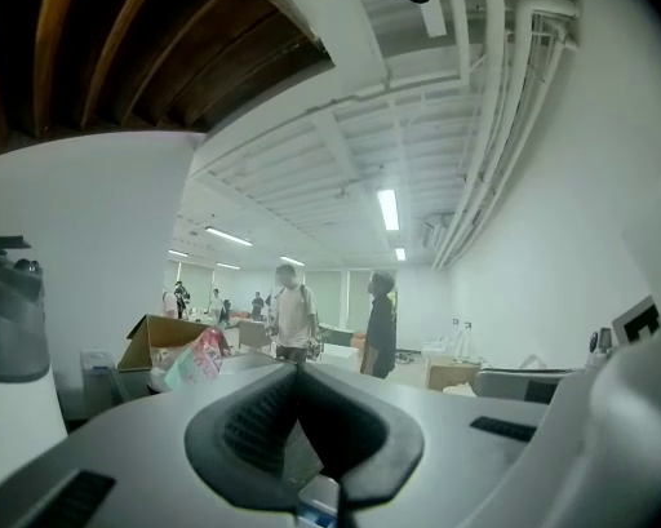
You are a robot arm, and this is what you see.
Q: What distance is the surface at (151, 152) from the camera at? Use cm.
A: Approx. 101.5 cm
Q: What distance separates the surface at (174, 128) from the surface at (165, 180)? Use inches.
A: Approx. 17.7 in
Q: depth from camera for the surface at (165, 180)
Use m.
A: Approx. 1.187 m
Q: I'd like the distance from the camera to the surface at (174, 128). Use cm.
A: Approx. 109.3 cm
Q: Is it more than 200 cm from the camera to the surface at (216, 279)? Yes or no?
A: Yes
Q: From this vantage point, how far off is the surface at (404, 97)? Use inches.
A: Approx. 50.9 in
